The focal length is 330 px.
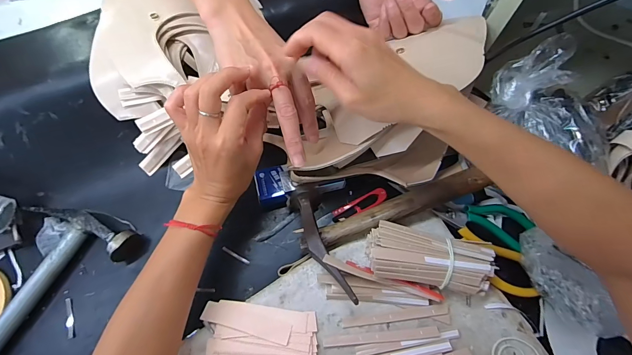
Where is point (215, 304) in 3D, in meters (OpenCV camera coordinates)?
(-0.102, 0.130, 0.338)

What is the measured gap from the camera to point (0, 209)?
35.8 cm

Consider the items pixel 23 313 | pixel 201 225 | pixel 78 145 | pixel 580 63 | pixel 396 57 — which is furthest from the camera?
pixel 580 63

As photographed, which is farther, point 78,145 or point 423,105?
point 78,145

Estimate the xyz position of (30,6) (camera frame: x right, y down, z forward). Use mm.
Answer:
(-367, -219, 426)

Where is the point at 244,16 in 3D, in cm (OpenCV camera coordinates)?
(-7.1, -16.0, 33.0)

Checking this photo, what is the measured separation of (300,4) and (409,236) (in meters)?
0.33

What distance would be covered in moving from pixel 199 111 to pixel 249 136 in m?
0.05

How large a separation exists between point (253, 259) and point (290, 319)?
0.275ft

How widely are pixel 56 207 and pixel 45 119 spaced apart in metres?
0.10

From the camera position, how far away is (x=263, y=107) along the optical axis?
0.32 m

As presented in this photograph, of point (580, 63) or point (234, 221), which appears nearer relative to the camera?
point (234, 221)

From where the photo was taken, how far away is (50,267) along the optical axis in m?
0.35

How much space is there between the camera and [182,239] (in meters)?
0.29

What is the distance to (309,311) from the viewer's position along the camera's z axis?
0.34 m

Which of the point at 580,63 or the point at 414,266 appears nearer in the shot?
the point at 414,266

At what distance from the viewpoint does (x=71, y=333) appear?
345 millimetres

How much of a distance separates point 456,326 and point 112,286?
372mm

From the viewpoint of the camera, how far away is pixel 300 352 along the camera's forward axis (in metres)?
0.31

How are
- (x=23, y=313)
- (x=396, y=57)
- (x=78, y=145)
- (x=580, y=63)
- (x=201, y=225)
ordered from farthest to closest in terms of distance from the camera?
(x=580, y=63), (x=78, y=145), (x=23, y=313), (x=201, y=225), (x=396, y=57)

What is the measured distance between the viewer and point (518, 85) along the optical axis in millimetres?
350

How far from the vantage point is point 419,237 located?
0.33 m

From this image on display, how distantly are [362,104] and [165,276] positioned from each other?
217 millimetres
